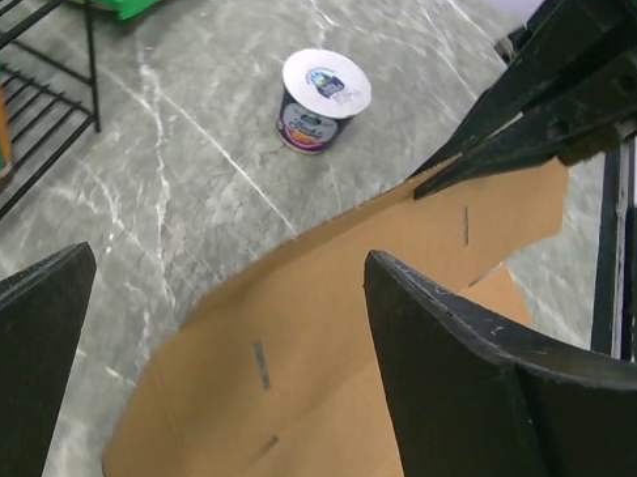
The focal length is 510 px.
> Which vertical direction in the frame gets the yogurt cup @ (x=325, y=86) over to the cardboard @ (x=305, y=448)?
down
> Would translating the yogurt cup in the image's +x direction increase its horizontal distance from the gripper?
Yes.
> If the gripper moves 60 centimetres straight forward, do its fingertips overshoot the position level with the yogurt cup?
Yes.
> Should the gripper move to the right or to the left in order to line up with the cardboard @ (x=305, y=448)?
right
